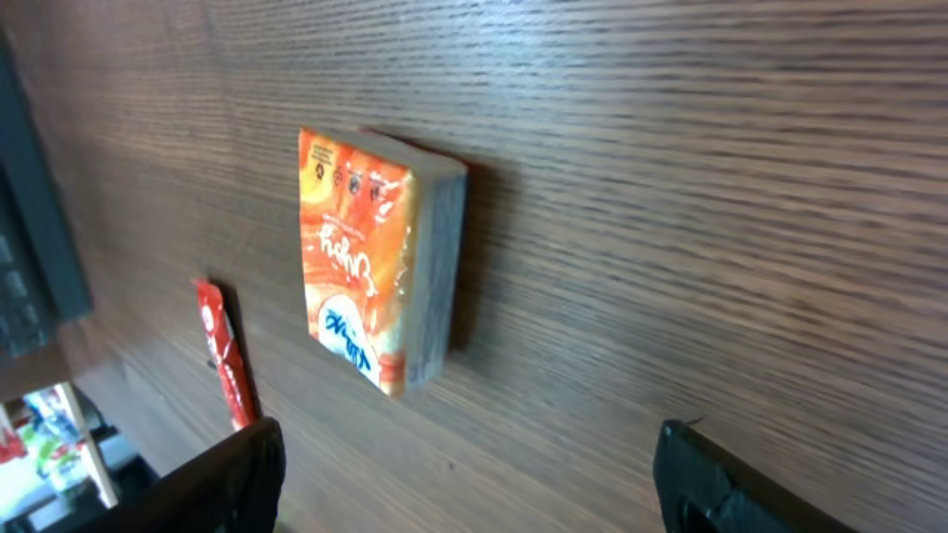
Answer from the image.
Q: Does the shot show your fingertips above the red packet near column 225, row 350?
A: No.
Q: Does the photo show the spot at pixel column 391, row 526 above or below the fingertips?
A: The spot at pixel column 391, row 526 appears below the fingertips in the photo.
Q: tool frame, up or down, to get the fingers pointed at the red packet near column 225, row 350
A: The gripper should go down.
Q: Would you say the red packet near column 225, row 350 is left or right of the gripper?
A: Left!
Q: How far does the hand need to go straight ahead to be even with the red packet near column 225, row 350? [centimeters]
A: About 16.3 cm along the axis.
